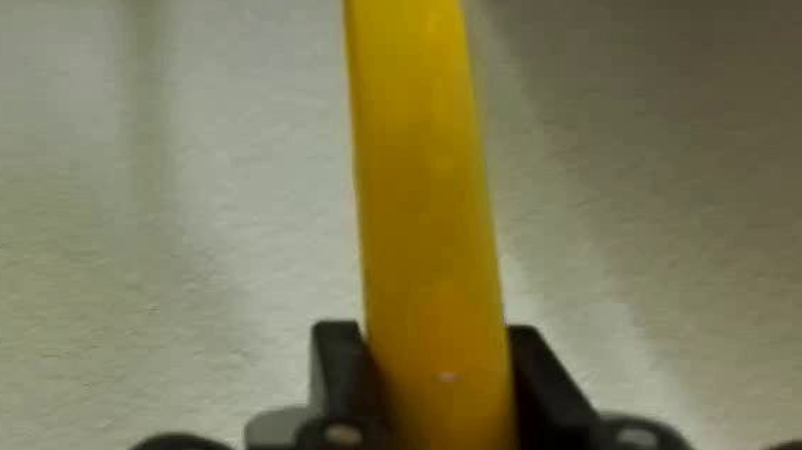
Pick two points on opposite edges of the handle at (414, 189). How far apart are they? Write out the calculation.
Physical span ~ 2.0 cm
Opposite edges: (357, 196), (486, 181)
Apparent span = sqrt((486 - 357)**2 + (196 - 181)**2) = 130 px
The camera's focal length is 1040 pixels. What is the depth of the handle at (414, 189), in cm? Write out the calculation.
Distance = focal length * physical span / apparent span = 1040 * 2.0 / 130 = 16.0 cm
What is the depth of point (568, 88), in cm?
70.3
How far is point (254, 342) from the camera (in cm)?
59.3
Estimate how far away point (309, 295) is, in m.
0.610
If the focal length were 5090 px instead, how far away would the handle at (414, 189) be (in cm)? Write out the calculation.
Distance = focal length * physical span / apparent span = 5090 * 2.0 / 130 = 78.3 cm
